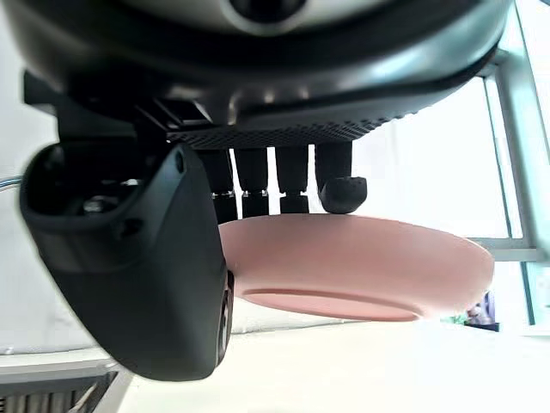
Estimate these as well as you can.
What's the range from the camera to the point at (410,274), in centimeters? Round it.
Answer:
About 10 centimeters.
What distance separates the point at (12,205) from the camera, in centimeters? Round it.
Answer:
About 49 centimeters.
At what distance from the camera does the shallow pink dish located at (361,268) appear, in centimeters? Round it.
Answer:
About 9 centimeters.
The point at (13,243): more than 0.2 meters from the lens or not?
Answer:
Yes.
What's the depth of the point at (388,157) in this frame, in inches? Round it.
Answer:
About 31 inches.
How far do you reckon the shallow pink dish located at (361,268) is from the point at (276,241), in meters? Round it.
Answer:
About 0.03 meters.
